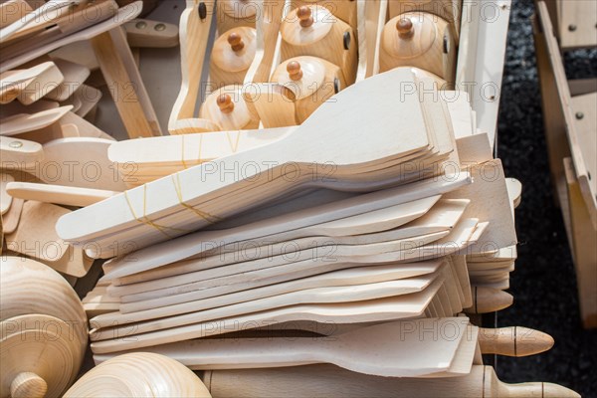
The width of the wooden lid located at x=409, y=35 is 1.9 inches.
The distance between the lens and the wooden kitchen utensil located at x=238, y=160 is 36.9 inches.
The longest measurement of the wooden spatula located at x=273, y=154 is around 10.8 inches.
